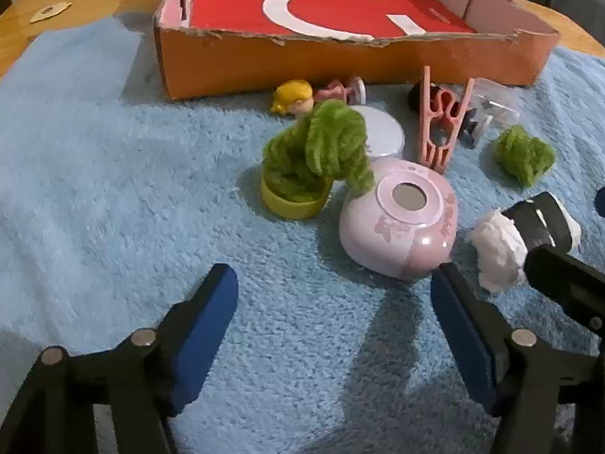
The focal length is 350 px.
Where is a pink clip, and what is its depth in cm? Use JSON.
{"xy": [442, 121], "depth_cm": 17.7}
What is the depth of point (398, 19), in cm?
28.1
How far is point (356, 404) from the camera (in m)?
0.096
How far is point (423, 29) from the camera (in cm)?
27.1
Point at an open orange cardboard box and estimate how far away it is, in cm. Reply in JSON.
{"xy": [351, 61], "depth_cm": 17.9}
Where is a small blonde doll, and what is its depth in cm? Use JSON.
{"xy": [295, 98], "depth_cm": 17.4}
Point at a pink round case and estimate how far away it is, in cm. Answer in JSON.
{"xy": [399, 220], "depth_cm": 11.6}
